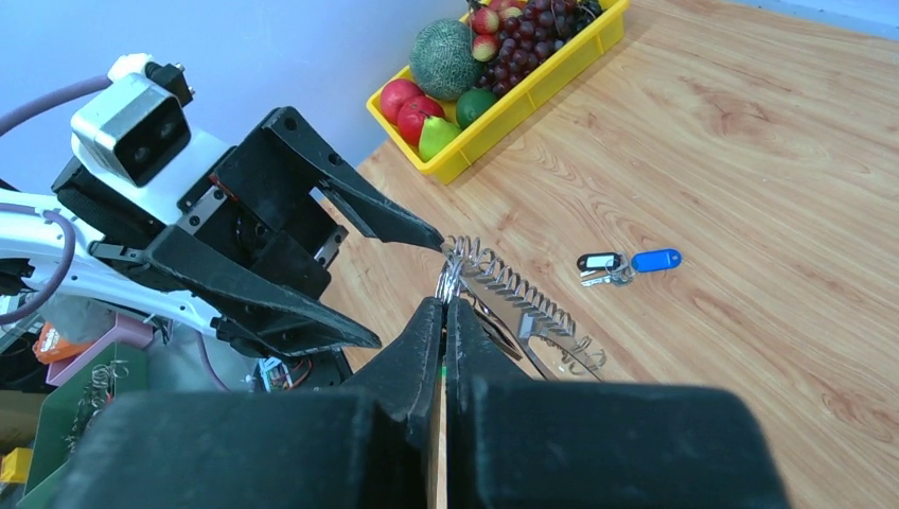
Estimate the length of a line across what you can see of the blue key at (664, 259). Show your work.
Actual span ≈ 5.0 cm
Endpoints: (632, 264), (682, 257)
Span in pixels = √((682 - 632)² + (264 - 257)²) = 50 px
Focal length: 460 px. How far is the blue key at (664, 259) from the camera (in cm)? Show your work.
Distance = focal length · actual span / span in pixels = 460 · 5.0 / 50 = 46.0 cm
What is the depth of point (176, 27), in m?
0.623
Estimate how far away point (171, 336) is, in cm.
82.8
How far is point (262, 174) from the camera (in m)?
0.267
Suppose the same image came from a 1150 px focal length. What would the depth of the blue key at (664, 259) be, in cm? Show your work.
Distance = focal length · actual span / span in pixels = 1150 · 5.0 / 50 = 115.0 cm
